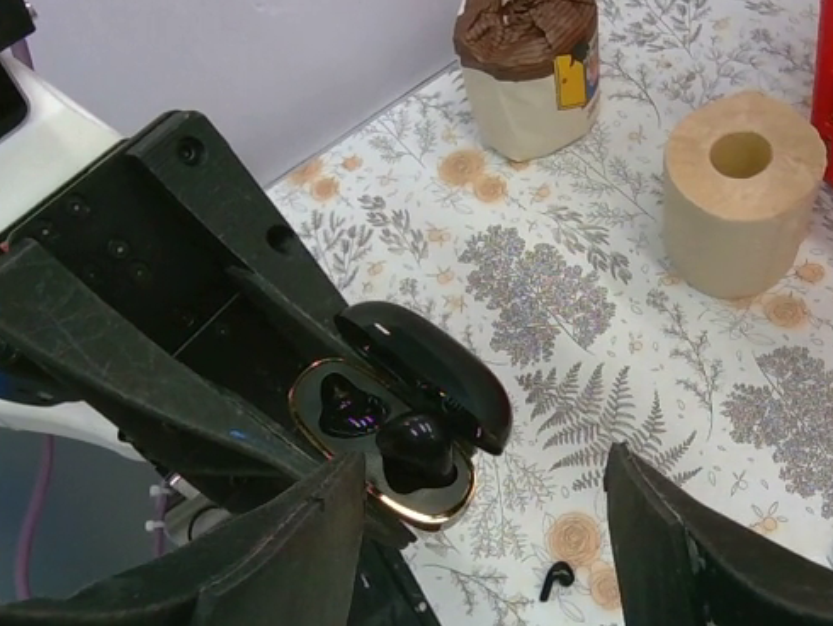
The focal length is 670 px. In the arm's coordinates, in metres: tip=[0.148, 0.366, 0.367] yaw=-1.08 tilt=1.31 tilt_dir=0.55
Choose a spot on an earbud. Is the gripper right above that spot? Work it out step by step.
Earbud: at (413, 443)
Spot straight below the gripper: (607, 615)
Offset right in the image ≈ -0.017 m
Offset up in the image ≈ 0.006 m
Image right, in the arm's axes = (cos(yaw), sin(yaw)) = (cos(-1.08), sin(-1.08)) = (0.471, -0.882)
Image up, in the arm's axes = (-sin(yaw), cos(yaw)) = (0.882, 0.471)
Move = offset right · image right + offset up · image up = -0.017 · (0.471, -0.882) + 0.006 · (0.882, 0.471) = (-0.003, 0.018) m
Goal = tip + move = (0.148, 0.366) + (-0.003, 0.018) = (0.145, 0.384) m
Length of the move = √((-0.003)² + 0.018²) = 0.018 m
Lined up (within 0.02 m)? 0.018 < 0.02, so yes
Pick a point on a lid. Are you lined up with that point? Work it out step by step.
Lid: at (407, 346)
Spot straight below the gripper: (607, 615)
Offset right in the image ≈ -0.018 m
Offset up in the image ≈ 0.028 m
Image right, in the arm's axes = (cos(yaw), sin(yaw)) = (cos(-1.08), sin(-1.08)) = (0.471, -0.882)
Image up, in the arm's axes = (-sin(yaw), cos(yaw)) = (0.882, 0.471)
Move = offset right · image right + offset up · image up = -0.018 · (0.471, -0.882) + 0.028 · (0.882, 0.471) = (0.016, 0.029) m
Goal = tip + move = (0.148, 0.366) + (0.016, 0.029) = (0.164, 0.395) m
Length of the move = √(0.016² + 0.029²) = 0.033 m
Lined up (within 0.02 m)? 0.033 ≥ 0.02, so no
